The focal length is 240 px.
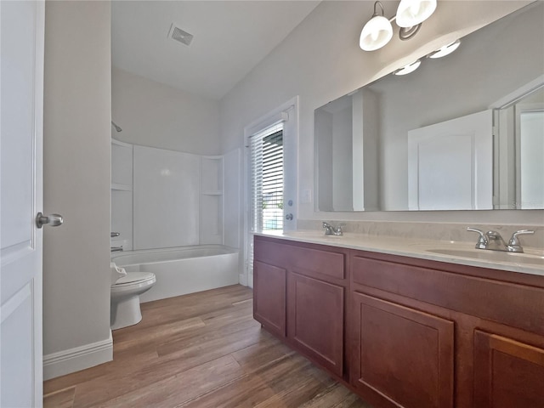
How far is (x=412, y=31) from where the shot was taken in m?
1.40

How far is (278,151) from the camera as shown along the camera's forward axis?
8.33 ft

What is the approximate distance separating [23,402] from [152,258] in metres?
2.54

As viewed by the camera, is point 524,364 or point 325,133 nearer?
point 524,364

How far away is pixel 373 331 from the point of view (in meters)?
1.05

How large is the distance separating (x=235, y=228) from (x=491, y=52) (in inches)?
114

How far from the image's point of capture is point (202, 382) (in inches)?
51.7

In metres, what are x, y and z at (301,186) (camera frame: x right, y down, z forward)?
(0.28, -0.16, 2.21)

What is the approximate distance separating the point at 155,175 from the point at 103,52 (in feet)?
6.07

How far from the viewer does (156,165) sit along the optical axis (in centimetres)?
321

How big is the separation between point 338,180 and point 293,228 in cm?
67

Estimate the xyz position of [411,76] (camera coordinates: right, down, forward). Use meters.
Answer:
(0.84, -0.76, 1.42)

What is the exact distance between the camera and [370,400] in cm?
106

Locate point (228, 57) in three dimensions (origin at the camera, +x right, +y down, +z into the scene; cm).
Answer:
(-51, -170, 273)

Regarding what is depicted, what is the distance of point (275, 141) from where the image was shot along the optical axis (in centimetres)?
259

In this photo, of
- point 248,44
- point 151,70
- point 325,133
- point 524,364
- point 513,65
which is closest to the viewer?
point 524,364

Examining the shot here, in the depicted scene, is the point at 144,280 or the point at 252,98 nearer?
the point at 144,280

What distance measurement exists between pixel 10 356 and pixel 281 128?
92.3 inches

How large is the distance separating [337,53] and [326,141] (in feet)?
2.23

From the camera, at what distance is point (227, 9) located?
2080mm

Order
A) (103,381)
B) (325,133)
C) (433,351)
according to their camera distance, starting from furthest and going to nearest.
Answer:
(325,133) > (103,381) > (433,351)

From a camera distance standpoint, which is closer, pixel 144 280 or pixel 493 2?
pixel 493 2

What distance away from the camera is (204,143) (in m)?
3.64
